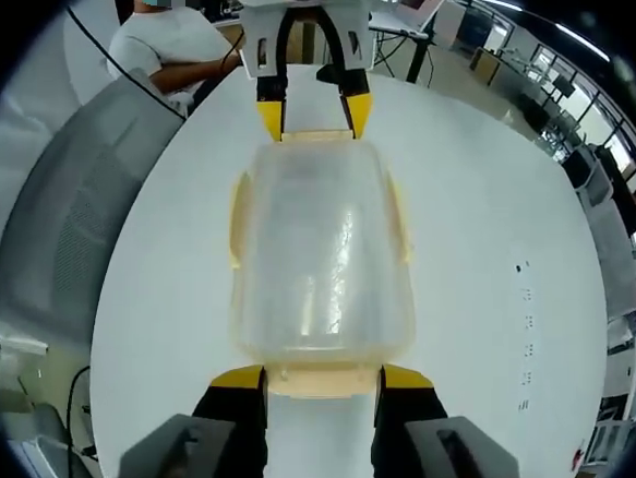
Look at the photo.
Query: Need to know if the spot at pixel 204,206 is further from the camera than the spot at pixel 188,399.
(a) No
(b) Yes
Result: b
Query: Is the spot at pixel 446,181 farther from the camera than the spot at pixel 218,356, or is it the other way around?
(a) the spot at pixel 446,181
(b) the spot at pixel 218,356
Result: a
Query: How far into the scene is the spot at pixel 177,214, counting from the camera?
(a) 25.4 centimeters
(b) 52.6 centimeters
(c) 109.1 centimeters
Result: a
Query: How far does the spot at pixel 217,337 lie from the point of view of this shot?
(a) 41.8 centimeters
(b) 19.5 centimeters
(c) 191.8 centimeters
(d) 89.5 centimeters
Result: b
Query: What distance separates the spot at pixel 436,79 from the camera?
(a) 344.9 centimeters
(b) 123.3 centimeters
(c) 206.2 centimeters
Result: c
